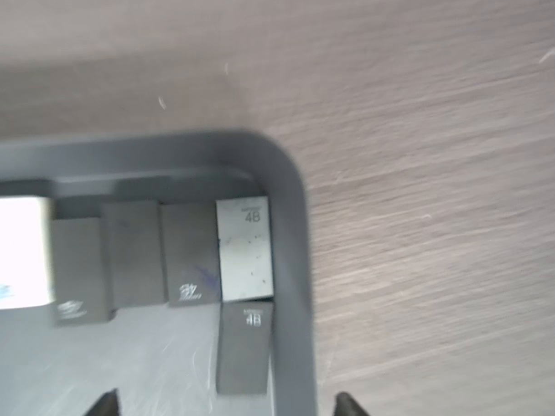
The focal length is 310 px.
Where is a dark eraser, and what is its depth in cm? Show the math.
Position in the image: (242, 350)
Edges: (242, 395), (246, 302)
Size in pixels = √((246 − 242)² + (395 − 302)²) = 93 px
Physical size ≈ 4.7 cm
Depth = focal length × physical size / size in pixels = 310 × 4.7 / 93 = 15.7 cm
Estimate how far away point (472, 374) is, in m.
0.176
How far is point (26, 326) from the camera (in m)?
0.145
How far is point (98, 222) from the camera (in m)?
0.139
